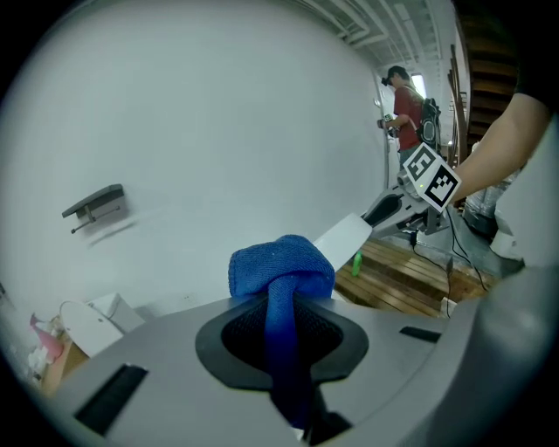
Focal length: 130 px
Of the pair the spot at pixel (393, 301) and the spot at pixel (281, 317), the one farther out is the spot at pixel (393, 301).
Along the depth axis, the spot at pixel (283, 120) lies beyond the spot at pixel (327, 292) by 50.5 cm.
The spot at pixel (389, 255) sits 94.9 cm from the camera.
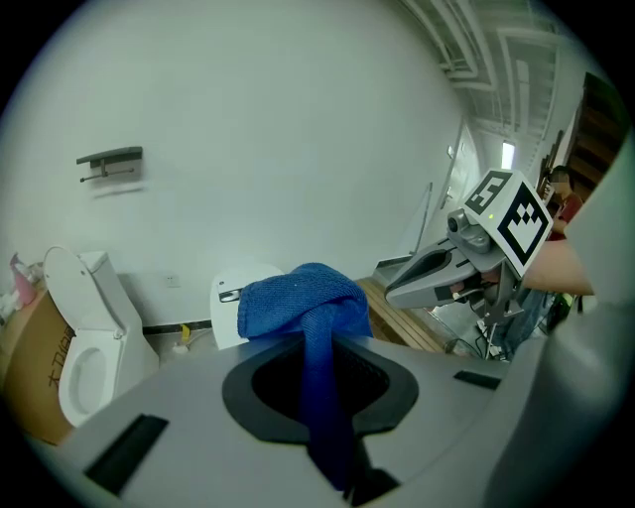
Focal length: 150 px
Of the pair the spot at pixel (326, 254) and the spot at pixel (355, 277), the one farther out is the spot at pixel (355, 277).
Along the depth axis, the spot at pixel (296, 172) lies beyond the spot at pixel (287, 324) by 58.3 cm.
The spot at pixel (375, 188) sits 96.6 cm from the camera.
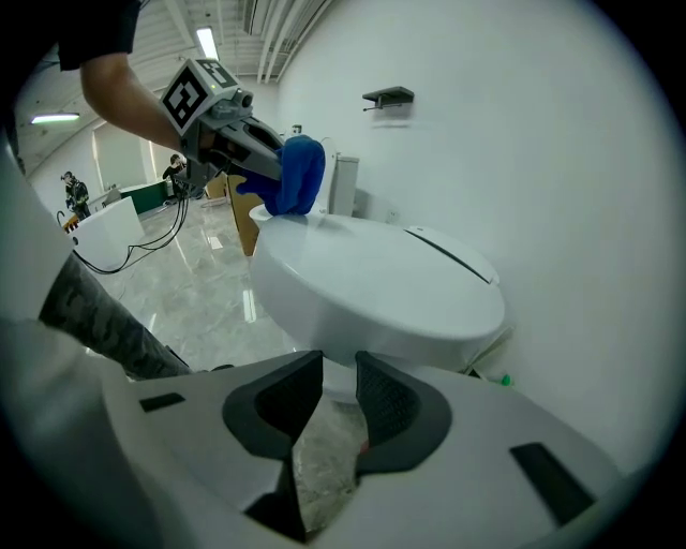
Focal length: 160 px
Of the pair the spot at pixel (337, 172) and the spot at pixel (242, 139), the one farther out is the spot at pixel (337, 172).
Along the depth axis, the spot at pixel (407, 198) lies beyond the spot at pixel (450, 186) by 19.9 cm.
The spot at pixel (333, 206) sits 86.6 cm from the camera.
